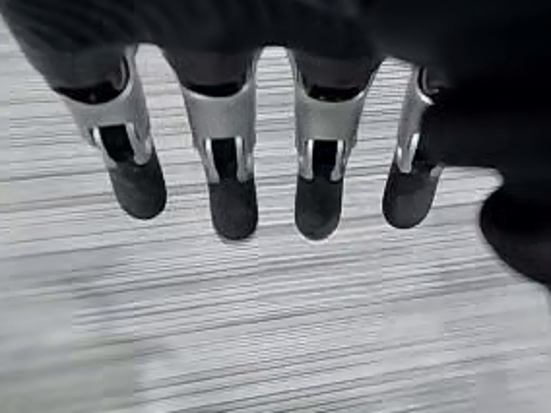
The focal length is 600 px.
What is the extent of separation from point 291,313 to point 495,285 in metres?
0.224

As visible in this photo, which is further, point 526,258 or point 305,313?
point 305,313

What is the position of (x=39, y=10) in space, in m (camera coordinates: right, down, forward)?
(-0.031, -0.025, 0.085)

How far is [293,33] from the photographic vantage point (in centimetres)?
8.9

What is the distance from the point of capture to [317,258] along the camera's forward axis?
599 millimetres

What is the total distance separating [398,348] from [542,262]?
0.551m

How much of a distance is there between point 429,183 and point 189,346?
1.362 ft

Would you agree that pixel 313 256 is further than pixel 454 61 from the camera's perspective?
Yes

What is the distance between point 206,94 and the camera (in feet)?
0.442

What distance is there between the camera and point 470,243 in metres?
0.641

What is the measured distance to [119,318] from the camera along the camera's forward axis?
54.0 centimetres

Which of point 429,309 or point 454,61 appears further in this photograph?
point 429,309

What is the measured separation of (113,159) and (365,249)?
0.480 meters

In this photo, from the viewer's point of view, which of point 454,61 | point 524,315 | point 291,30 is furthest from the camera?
point 524,315

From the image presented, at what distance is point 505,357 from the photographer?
2.021ft

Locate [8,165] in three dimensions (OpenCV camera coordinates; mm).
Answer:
(-239, -34, 557)

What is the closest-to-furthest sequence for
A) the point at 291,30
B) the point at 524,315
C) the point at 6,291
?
the point at 291,30
the point at 6,291
the point at 524,315

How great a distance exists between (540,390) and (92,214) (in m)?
0.484

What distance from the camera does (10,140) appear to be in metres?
0.564

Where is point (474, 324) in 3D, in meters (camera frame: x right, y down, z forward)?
(0.206, 0.123, 0.618)

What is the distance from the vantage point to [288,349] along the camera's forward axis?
56.8 cm

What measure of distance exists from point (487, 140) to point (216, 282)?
0.514 metres

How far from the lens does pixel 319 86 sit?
0.438 ft
